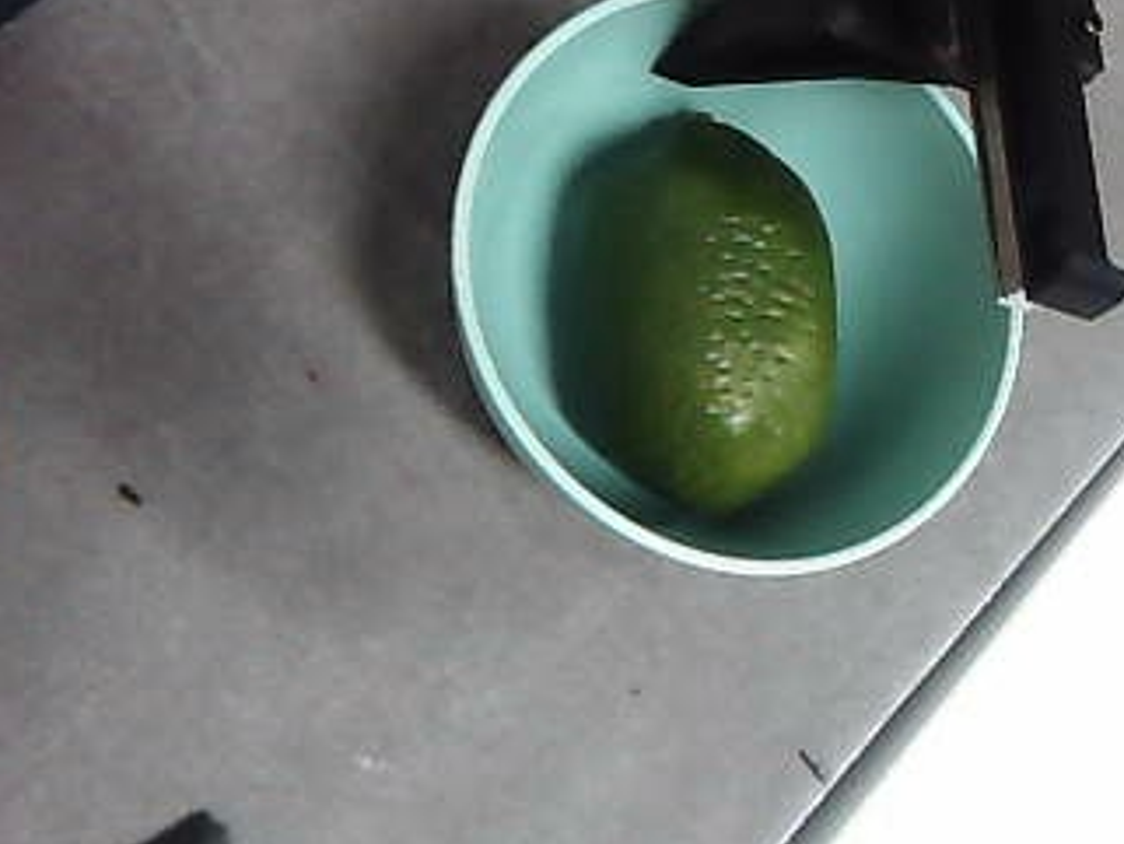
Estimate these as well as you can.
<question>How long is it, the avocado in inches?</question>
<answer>3.4</answer>
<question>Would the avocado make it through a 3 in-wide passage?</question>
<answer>yes</answer>
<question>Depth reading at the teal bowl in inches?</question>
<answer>12.4</answer>
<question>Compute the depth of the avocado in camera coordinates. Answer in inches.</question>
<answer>12.5</answer>
